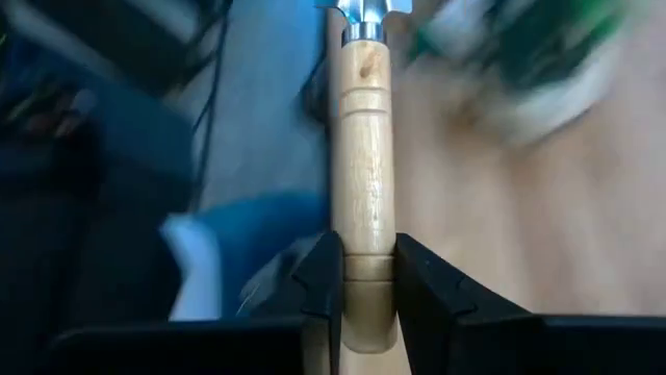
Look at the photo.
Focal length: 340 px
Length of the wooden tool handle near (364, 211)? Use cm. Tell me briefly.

The actual length of the wooden tool handle near (364, 211) is close to 9cm.

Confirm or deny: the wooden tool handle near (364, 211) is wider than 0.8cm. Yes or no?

yes

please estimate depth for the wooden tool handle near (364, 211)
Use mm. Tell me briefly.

The depth of the wooden tool handle near (364, 211) is 97mm.

